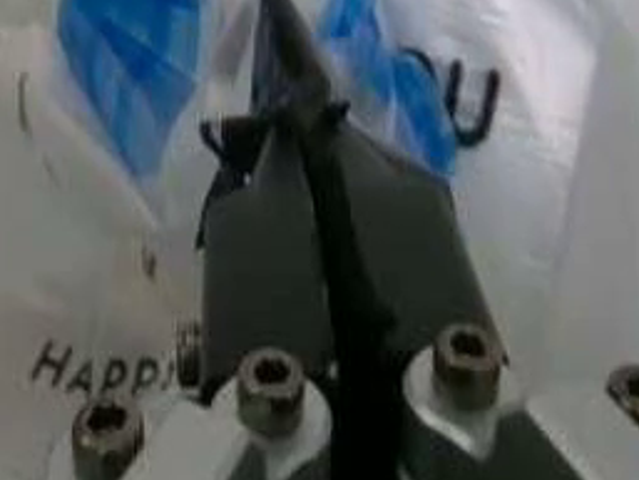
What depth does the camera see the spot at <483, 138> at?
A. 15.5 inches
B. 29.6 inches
A

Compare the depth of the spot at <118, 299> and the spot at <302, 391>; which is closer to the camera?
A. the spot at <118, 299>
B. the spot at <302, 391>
B

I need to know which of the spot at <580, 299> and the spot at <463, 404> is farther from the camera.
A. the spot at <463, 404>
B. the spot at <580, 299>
B

